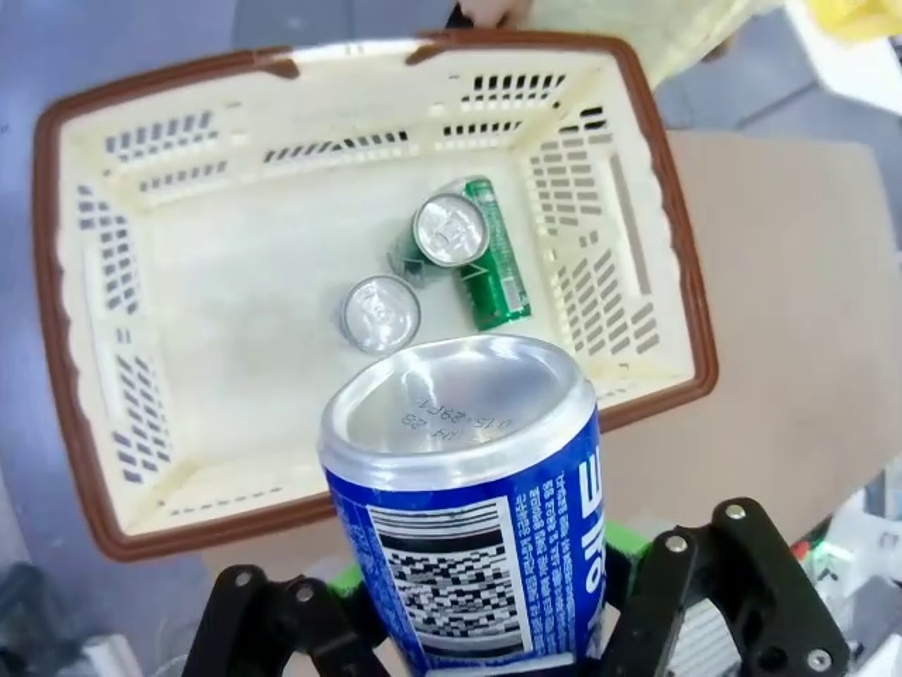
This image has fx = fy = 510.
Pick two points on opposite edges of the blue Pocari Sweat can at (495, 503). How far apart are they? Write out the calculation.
Physical size ≈ 5.2 cm
Edge pixels: (340, 514), (601, 496)
Apparent size = sqrt((601 - 340)^2 + (514 - 496)^2) = 262 px
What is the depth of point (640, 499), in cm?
52.6
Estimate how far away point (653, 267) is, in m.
0.331
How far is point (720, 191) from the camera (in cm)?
57.0
